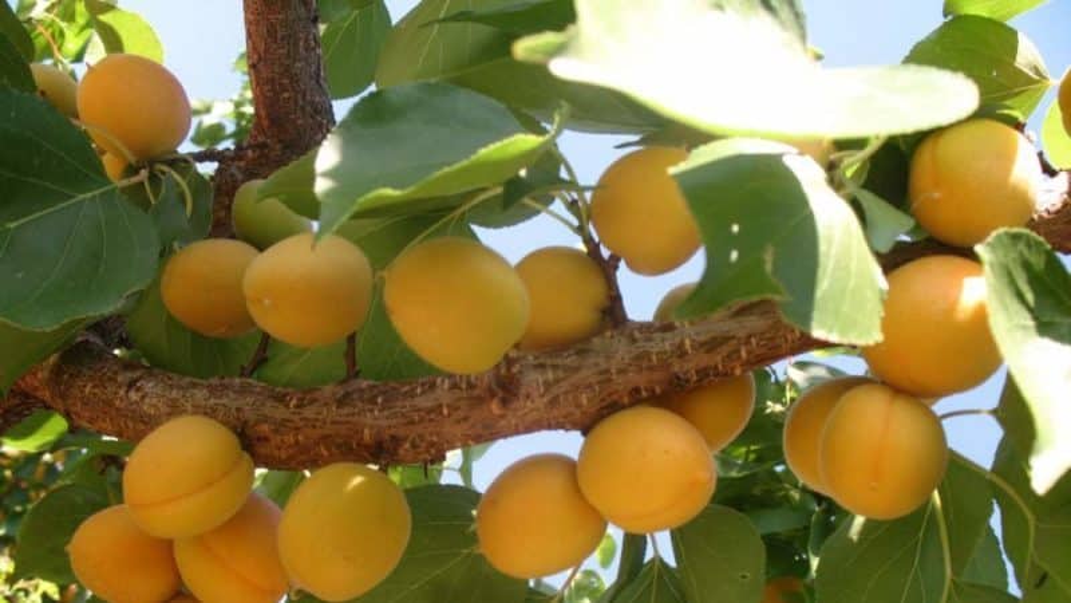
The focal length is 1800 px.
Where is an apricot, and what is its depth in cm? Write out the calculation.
Location: (455, 303)
Opposite edges: (387, 267), (518, 339)
Apparent size = √((518 - 387)² + (339 - 267)²) = 149 px
True size ≈ 4.6 cm
Distance = focal length × true size / apparent size = 1800 × 4.6 / 149 = 55.6 cm
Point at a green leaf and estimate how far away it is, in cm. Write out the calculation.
Location: (418, 150)
Opposite edges: (316, 174), (554, 129)
Apparent size = √((554 - 316)² + (174 - 129)²) = 242 px
True size ≈ 6.7 cm
Distance = focal length × true size / apparent size = 1800 × 6.7 / 242 = 49.8 cm
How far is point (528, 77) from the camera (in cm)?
60.5
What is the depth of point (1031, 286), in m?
0.485
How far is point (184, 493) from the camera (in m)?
0.601
